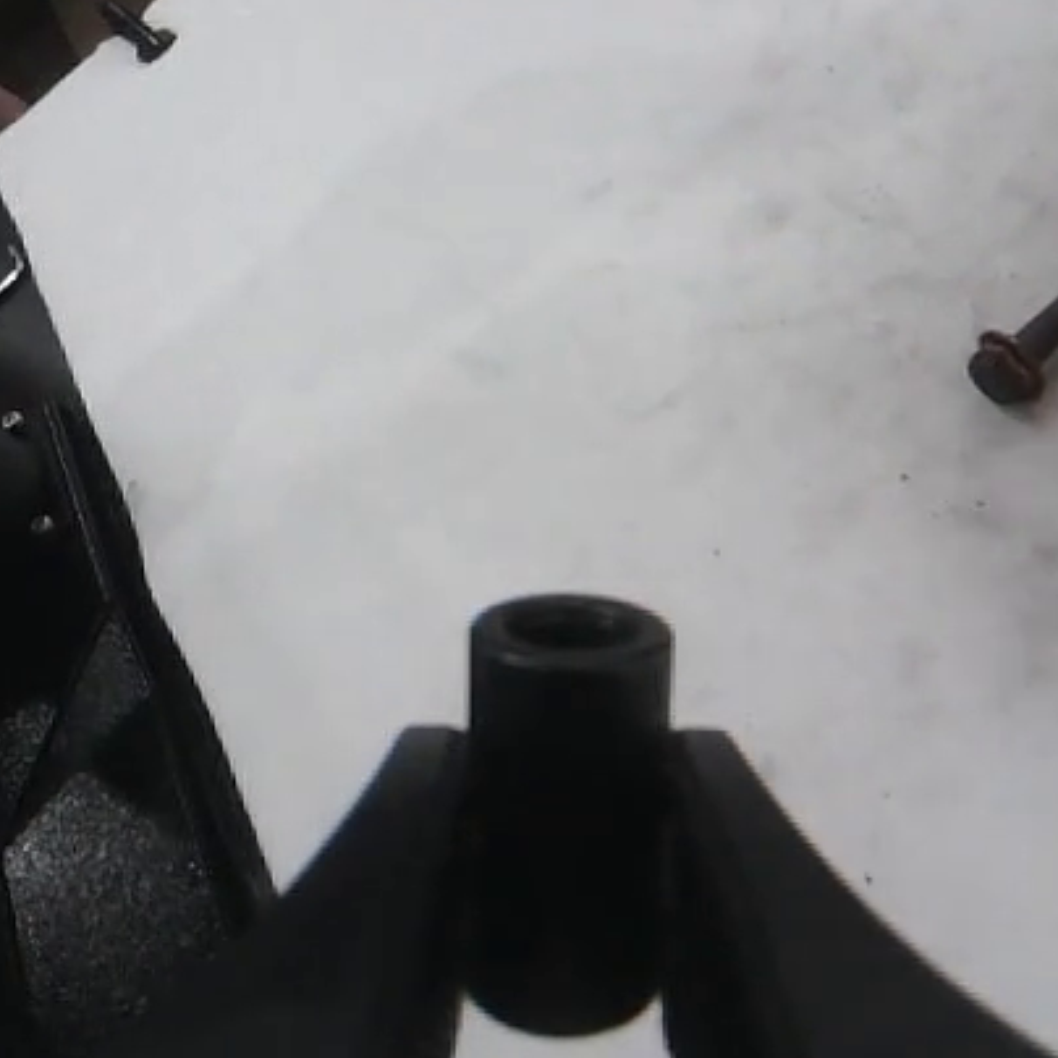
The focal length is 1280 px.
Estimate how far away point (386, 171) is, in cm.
52.6
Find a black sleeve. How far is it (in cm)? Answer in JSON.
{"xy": [566, 810], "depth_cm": 10.5}
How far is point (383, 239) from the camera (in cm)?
50.0
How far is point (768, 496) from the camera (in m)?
0.350
